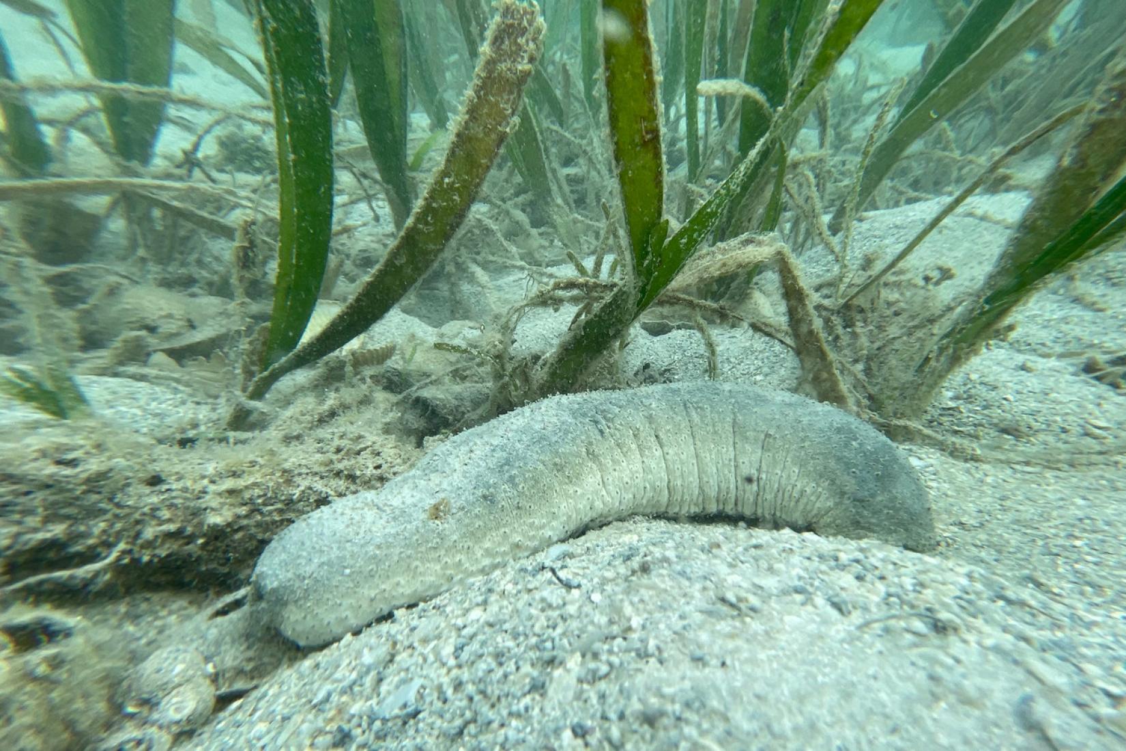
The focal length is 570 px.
Please compute the straight-line distance between point (887, 519) and the sea cucumber seen at (585, 490). A rough figure will do.
3 inches
How far is the sea cucumber from where the picture was taken? A rough figure will do.
7 inches
What is the distance between the camera and point (828, 375)? A rough figure will do.
8 inches
Estimate depth: point (319, 177). A rough figure will do.
7 inches
